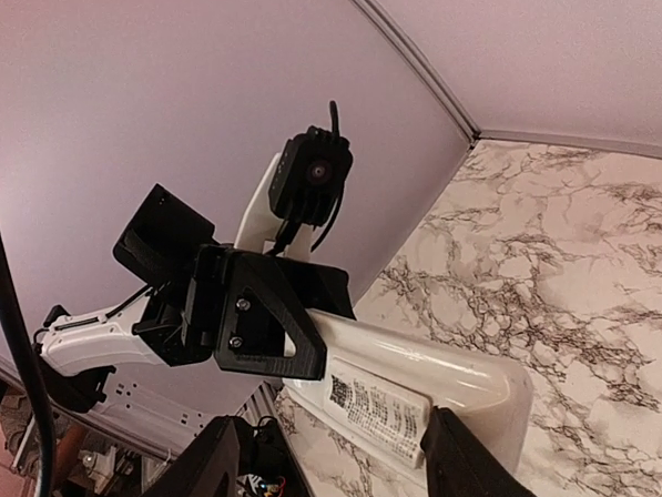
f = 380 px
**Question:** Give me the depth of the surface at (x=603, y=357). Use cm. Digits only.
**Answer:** 34.3

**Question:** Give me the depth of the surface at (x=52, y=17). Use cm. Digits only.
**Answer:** 45.9

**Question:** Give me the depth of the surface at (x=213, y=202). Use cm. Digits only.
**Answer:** 66.3

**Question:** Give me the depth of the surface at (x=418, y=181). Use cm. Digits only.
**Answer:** 80.7

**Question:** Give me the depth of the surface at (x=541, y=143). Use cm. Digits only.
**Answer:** 61.1

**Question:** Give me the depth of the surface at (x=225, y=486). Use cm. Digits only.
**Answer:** 8.0

